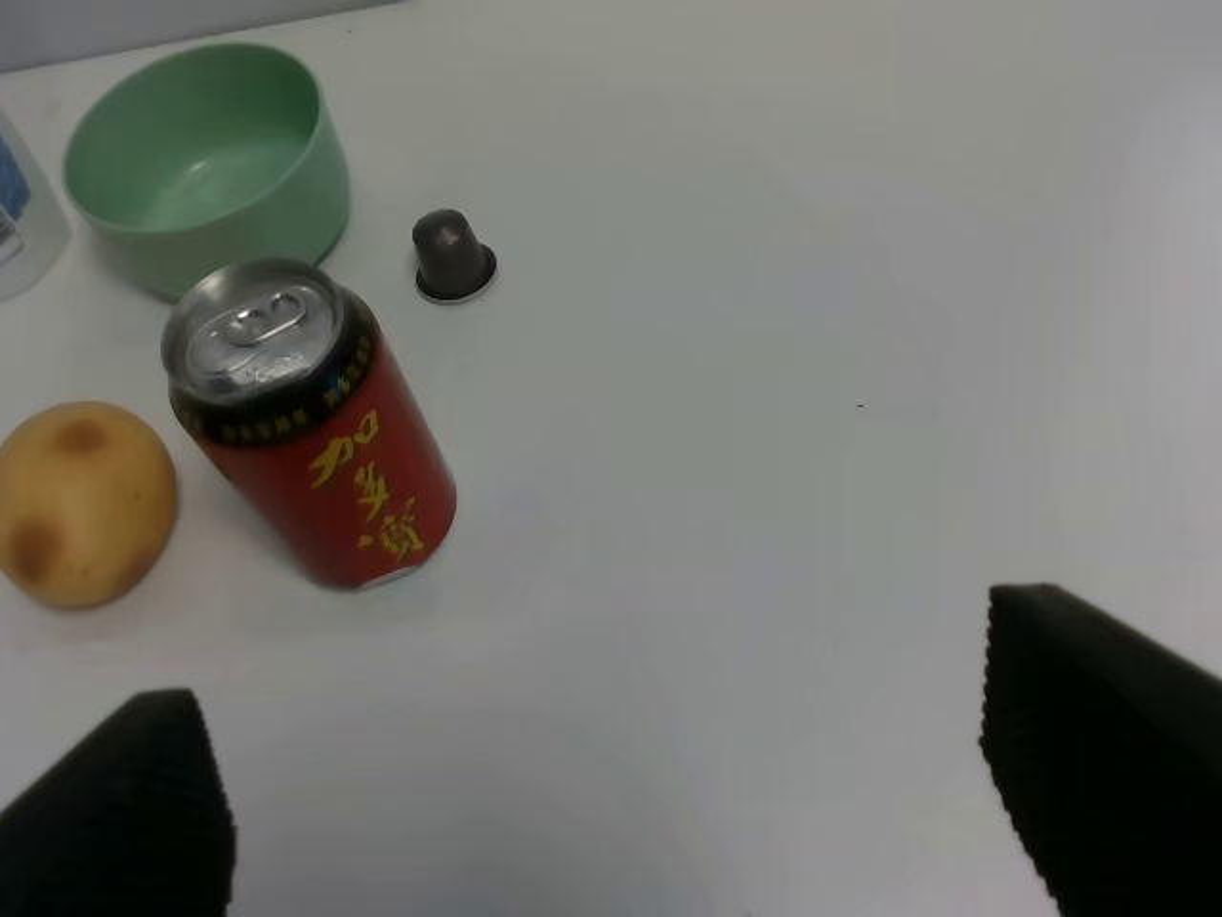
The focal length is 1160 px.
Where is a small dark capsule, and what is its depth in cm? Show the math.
Pixel: (455, 255)
Opposite edges: (418, 222), (473, 293)
Apparent size = sqrt((473 - 418)^2 + (293 - 222)^2) = 90 px
True size ≈ 3.7 cm
Distance from the camera = focal length * true size / apparent size = 1160 * 3.7 / 90 = 47.7 cm
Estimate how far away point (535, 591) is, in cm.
40.8
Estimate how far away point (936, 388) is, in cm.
43.9
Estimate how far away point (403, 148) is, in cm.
56.5
